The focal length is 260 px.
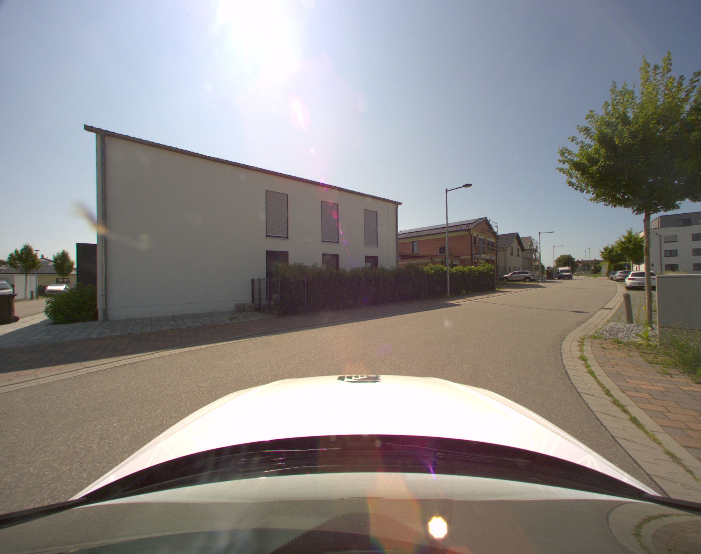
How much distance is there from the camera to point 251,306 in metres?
10.6

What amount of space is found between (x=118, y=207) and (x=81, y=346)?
5342mm

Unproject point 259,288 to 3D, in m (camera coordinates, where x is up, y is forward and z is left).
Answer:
(-0.52, 10.81, 3.96)

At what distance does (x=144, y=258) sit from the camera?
9.05 m

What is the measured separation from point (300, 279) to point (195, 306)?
13.8ft

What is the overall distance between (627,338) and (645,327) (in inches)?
22.5

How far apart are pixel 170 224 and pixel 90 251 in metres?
4.42

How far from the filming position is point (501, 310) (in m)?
10.6

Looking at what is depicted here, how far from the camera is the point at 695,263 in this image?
50.3 meters

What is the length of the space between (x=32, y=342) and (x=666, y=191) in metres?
14.4

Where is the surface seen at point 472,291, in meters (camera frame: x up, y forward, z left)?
(-1.17, 19.07, -8.51)

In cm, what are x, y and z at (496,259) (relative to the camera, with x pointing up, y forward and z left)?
(213, 3429, -1850)

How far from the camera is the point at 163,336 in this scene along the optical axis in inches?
247

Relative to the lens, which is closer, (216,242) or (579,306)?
(216,242)

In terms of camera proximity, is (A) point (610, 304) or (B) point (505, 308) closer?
(B) point (505, 308)

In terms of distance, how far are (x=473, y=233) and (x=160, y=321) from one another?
28.2m

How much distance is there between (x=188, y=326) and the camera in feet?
24.6

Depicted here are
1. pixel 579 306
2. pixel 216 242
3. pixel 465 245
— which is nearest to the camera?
pixel 216 242

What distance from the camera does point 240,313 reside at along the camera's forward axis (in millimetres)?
9829

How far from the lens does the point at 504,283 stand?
31403mm

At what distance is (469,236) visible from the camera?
2762 cm

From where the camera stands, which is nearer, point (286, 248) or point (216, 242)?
point (216, 242)

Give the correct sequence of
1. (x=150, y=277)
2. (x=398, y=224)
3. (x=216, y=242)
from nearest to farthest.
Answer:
(x=150, y=277) → (x=216, y=242) → (x=398, y=224)
